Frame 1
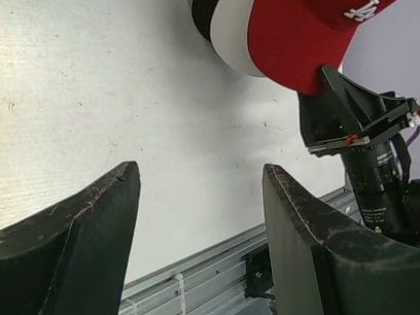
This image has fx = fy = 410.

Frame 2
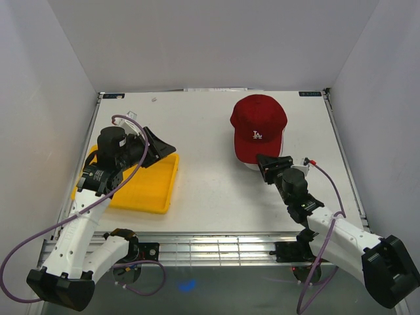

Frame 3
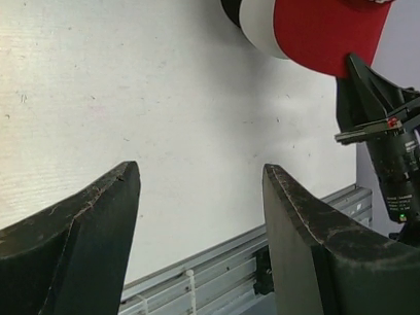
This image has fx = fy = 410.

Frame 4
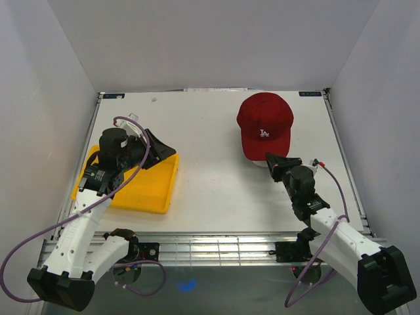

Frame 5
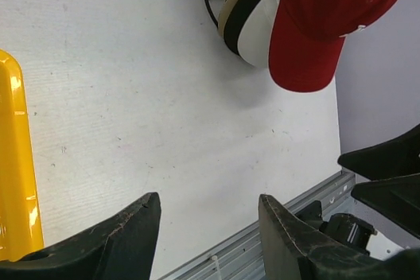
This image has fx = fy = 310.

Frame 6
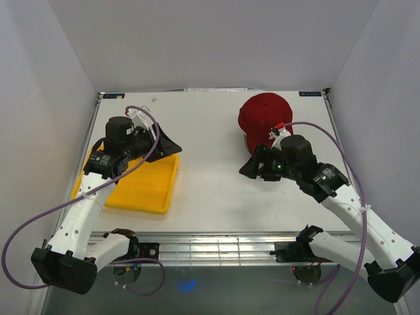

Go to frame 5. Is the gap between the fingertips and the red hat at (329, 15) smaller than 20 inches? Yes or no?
Yes
